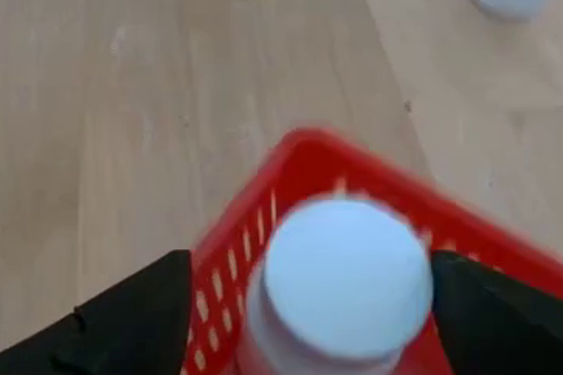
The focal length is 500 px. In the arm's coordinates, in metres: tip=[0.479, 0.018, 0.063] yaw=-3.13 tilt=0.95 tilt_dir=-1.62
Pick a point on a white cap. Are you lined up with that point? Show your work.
White cap: pixel (348, 281)
Where the gripper would land if it went straight down: (306, 268)
Offset right in the picture ≈ 0.007 m
Offset up in the picture ≈ -0.006 m
Picture right, in the arm's axes = (cos(yaw), sin(yaw)) = (cos(-3.13), sin(-3.13)) = (-1.000, -0.012)
Picture up, in the arm's axes = (-sin(yaw), cos(yaw)) = (0.012, -1.000)
Move = offset right × picture right + offset up × picture up = 0.007 × (-1.000, -0.012) + (-0.006) × (0.012, -1.000) = (-0.007, 0.006) m
Target = tip + move = (0.479, 0.018) + (-0.007, 0.006) = (0.472, 0.024) m
Length of the move = √((-0.007)² + 0.006²) = 0.009 m
Lined up (within 0.02 m)? 0.009 < 0.02, so yes
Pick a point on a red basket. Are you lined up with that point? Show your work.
Red basket: pixel (314, 166)
Where the gripper would land if it went straight down: (306, 268)
Offset right in the picture ≈ 0.006 m
Offset up in the picture ≈ 0.038 m
Picture right, in the arm's axes = (cos(yaw), sin(yaw)) = (cos(-3.13), sin(-3.13)) = (-1.000, -0.012)
Picture up, in the arm's axes = (-sin(yaw), cos(yaw)) = (0.012, -1.000)
Move = offset right × picture right + offset up × picture up = 0.006 × (-1.000, -0.012) + 0.038 × (0.012, -1.000) = (-0.006, -0.038) m
Target = tip + move = (0.479, 0.018) + (-0.006, -0.038) = (0.473, -0.020) m
Length of the move = √((-0.006)² + (-0.038)²) = 0.038 m
Lined up (within 0.02 m)? 0.038 ≥ 0.02, so no
